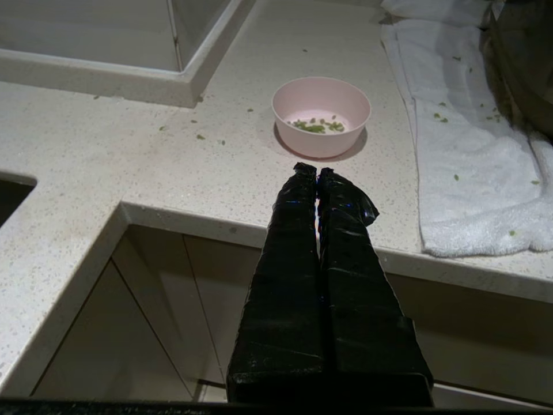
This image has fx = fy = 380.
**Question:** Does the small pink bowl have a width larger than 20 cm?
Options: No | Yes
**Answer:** No

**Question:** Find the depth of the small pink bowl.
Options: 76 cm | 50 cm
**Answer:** 50 cm

